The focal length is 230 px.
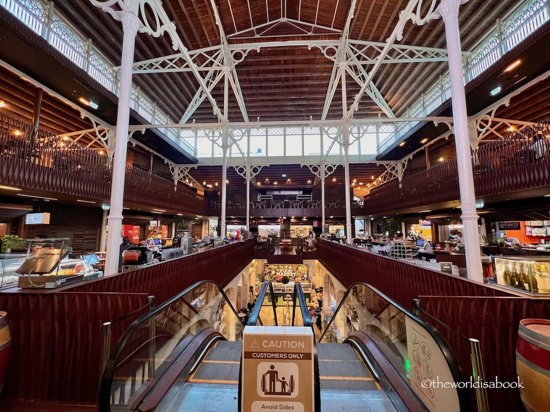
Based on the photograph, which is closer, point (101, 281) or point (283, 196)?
point (101, 281)

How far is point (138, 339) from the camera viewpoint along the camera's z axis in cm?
236

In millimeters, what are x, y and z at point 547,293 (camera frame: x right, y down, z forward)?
(2969, 953, 2561)

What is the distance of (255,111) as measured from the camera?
1588 cm

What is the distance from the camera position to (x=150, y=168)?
45.6 ft

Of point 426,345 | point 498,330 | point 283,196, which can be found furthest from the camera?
point 283,196

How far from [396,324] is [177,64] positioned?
12.4m

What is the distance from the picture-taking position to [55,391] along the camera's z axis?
2623mm

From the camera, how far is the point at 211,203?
20438 millimetres

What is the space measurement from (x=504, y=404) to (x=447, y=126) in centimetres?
1082

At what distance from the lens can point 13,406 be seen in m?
2.50

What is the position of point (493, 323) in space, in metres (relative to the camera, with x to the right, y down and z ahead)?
(2.43, 1.31, 2.61)

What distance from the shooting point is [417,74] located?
1109 cm

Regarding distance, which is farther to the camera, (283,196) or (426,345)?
(283,196)

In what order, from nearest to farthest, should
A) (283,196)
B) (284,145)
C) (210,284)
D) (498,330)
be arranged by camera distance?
(498,330) < (210,284) < (284,145) < (283,196)

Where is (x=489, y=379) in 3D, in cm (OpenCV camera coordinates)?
(233, 189, 255)

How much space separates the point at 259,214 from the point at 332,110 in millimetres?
9972

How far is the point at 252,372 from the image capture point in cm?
125

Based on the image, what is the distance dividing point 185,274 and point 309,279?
14508 millimetres

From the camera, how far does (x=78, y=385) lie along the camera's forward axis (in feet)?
8.64

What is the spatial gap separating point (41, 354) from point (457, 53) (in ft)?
23.2

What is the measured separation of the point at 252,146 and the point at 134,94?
8.51 m

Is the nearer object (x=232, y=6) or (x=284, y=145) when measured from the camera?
(x=232, y=6)
